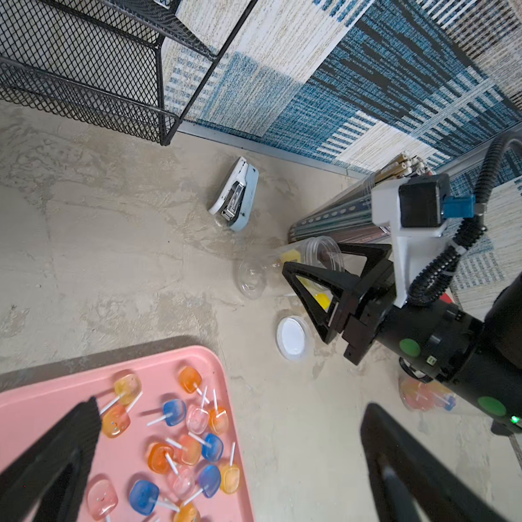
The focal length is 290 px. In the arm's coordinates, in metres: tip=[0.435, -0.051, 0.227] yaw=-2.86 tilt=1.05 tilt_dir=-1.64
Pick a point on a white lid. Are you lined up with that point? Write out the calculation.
White lid: at (295, 341)
Spot straight below the gripper: (110, 418)
Gap right in the picture ≈ 0.218 m
Gap up in the picture ≈ 0.083 m
Picture right, in the arm's axes = (cos(yaw), sin(yaw)) = (cos(-2.86), sin(-2.86)) = (-0.961, -0.278)
Picture up, in the arm's axes = (-sin(yaw), cos(yaw)) = (0.278, -0.961)
Move = gap right * picture right + gap up * picture up = 0.218 * (-0.961, -0.278) + 0.083 * (0.278, -0.961) = (-0.186, -0.140) m
Goal = tip + move = (0.435, -0.051) + (-0.186, -0.140) = (0.249, -0.191) m
Length of the move = sqrt((-0.186)^2 + (-0.140)^2) = 0.233 m
Lined up (within 0.02 m)? 0.233 >= 0.02, so no
